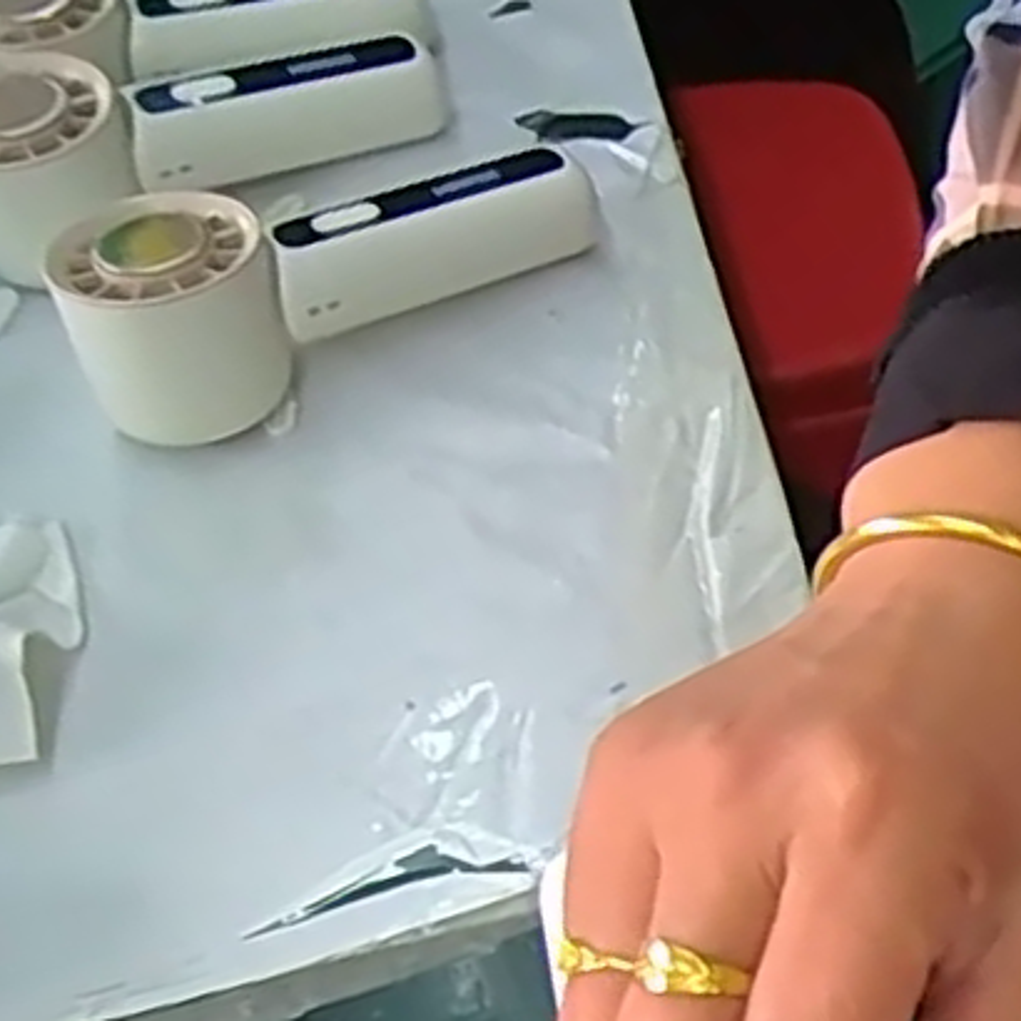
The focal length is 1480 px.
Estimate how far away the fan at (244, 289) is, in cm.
44.0
